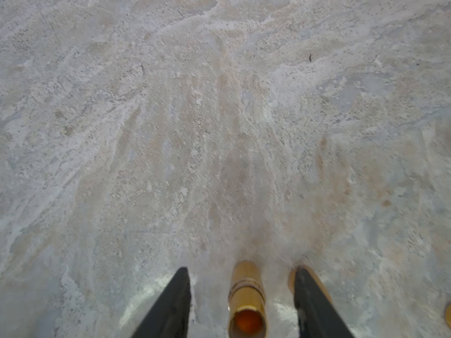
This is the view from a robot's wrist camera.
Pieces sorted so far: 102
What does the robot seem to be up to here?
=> It seems to be lining up to pick up a small cylindrical object from the surface.
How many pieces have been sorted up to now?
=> 102 pieces
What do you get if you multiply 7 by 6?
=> 42
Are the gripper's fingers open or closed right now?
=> Open
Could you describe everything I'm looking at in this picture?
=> A pale grey, marbled surface with faint streaks fills most of the view. Near the bottom, two dark gripper fingers sit on either side of a shiny gold cylinder with an orange-brown end. Another gold-coloured object is partly hidden by the right finger, and a bit of something similar in colour shows at the right edge.
